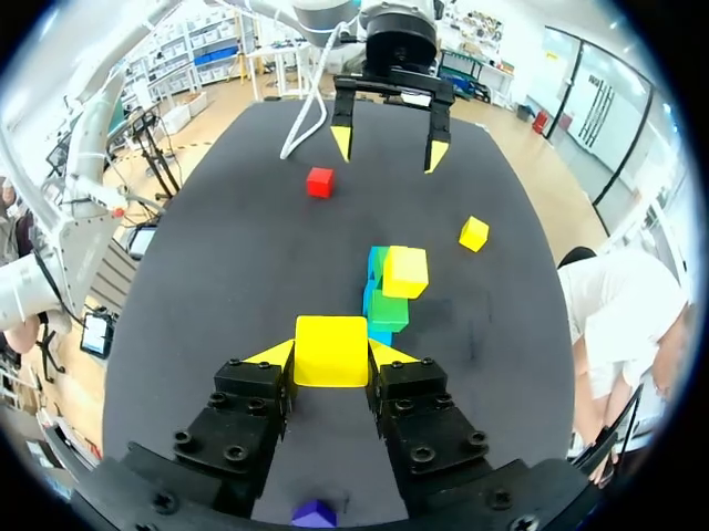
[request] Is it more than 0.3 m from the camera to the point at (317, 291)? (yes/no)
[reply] No
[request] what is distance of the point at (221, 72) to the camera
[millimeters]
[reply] ~2852 mm
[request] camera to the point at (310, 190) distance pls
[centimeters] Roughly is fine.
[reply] ~32 cm
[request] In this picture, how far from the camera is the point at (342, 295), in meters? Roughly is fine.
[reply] ~0.25 m
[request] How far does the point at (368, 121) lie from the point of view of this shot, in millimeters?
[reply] ~460 mm
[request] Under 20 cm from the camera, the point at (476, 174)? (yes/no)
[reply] No
